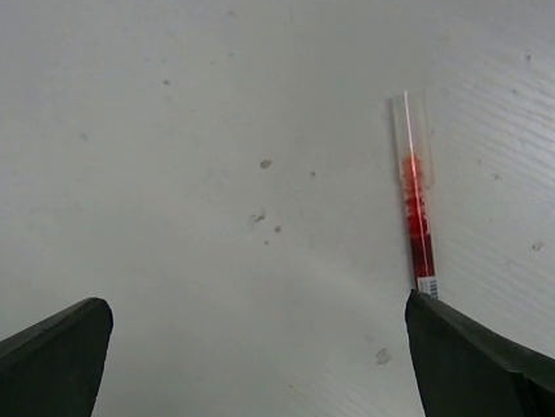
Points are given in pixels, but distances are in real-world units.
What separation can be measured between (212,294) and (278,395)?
0.060 metres

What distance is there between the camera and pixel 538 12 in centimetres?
22.9

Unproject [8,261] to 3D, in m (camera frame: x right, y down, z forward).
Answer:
(-0.157, 0.031, 0.300)

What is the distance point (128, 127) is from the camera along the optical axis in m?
0.281

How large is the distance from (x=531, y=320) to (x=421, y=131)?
0.096 metres

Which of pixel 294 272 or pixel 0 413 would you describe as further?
pixel 294 272

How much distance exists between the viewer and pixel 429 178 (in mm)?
237

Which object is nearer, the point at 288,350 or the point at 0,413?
the point at 0,413

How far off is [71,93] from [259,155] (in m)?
0.116

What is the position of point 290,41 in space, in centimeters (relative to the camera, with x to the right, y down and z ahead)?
(0.6, -8.1, 25.9)

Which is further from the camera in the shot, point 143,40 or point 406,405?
point 143,40

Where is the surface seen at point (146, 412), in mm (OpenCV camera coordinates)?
(-70, 109, 272)

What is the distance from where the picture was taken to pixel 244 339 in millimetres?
259

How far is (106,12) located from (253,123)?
0.107 m

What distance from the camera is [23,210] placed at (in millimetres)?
298

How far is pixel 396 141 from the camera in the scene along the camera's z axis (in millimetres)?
243

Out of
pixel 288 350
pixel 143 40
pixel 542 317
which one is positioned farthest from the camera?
pixel 143 40

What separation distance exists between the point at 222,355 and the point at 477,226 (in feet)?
0.454

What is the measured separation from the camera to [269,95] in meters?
0.260

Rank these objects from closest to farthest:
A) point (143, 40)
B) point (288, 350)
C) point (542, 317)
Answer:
point (542, 317)
point (288, 350)
point (143, 40)

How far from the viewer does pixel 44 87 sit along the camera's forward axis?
0.975 feet

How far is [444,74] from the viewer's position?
0.781ft

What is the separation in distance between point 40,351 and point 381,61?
198 mm
